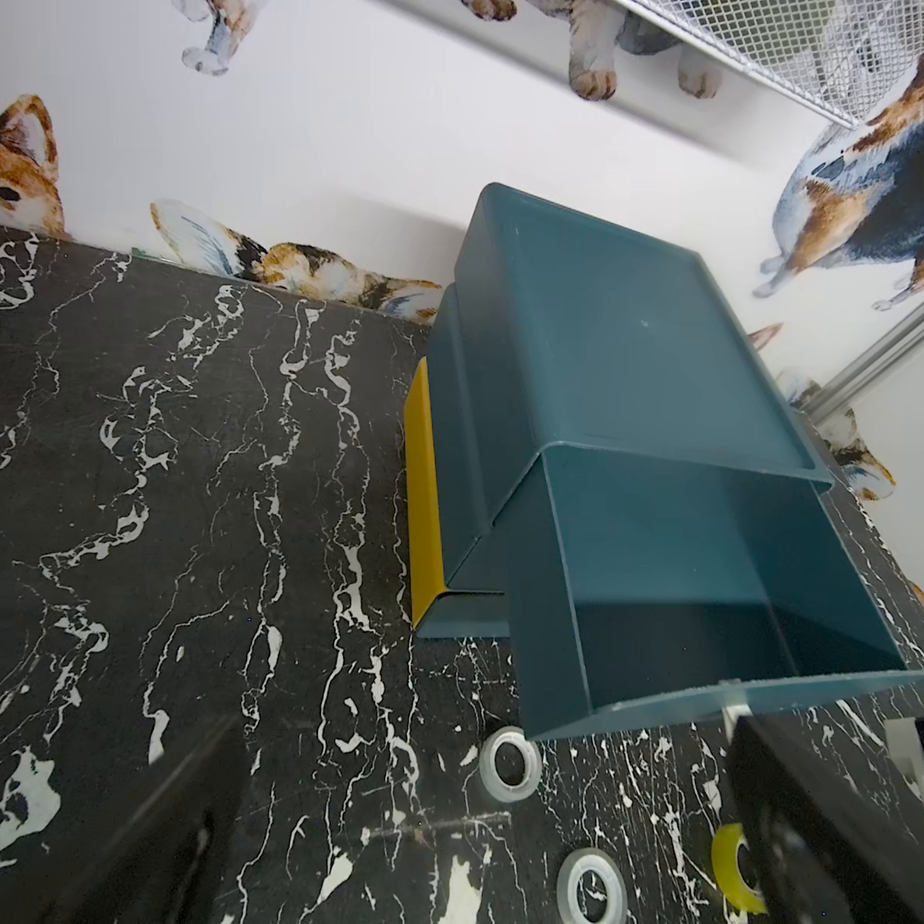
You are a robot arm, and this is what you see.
How big is the sideways gap from the hand to the yellow strip at (x=427, y=572), and which way (cm)? Round it. Digits only. Positive means right. -4
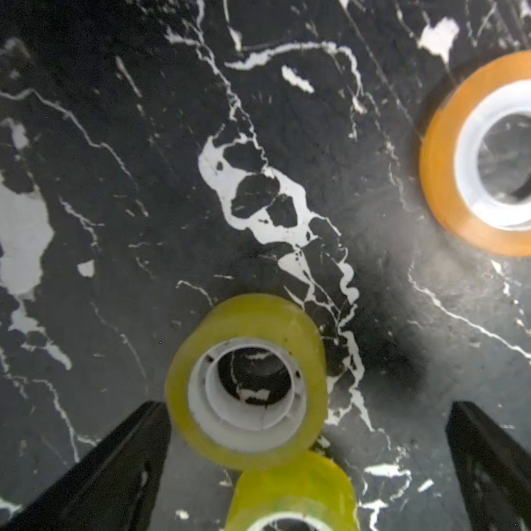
How big is the sideways gap from the hand to the yellow-green tape roll at (x=248, y=436), and which way (cm)? Round it. Digits only. Count right as positive. -2
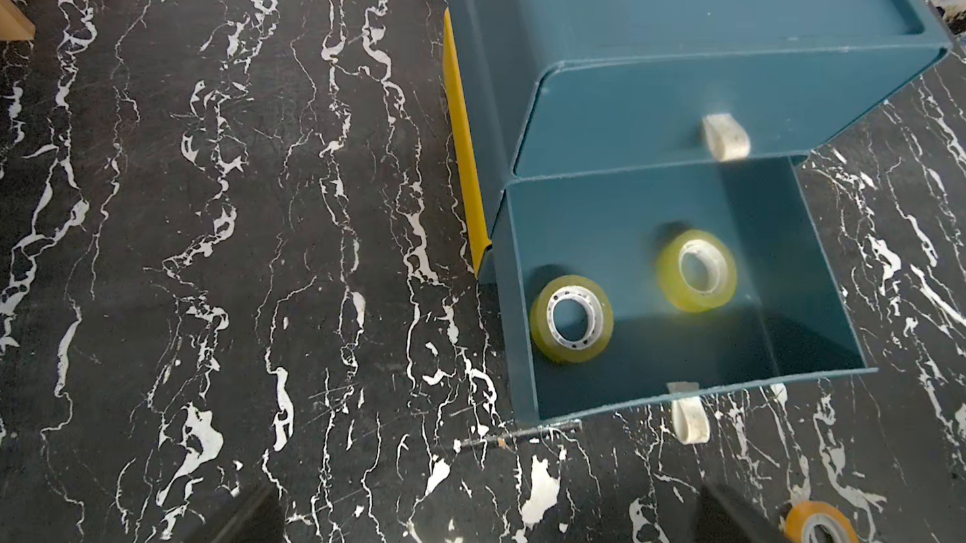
How big is the sideways gap from the hand to the yellow-green tape roll at (x=577, y=289), and which way (cm)? Round it. Digits only. Use signs: + is right. 5
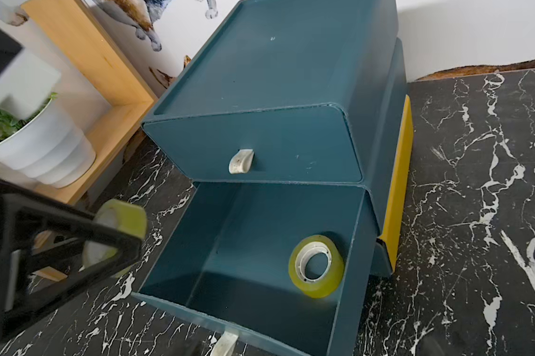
How big is the sideways gap from the hand to the drawer at (x=218, y=279), and which way (cm)? Round it. Digits only. Use signs: + is right. -10
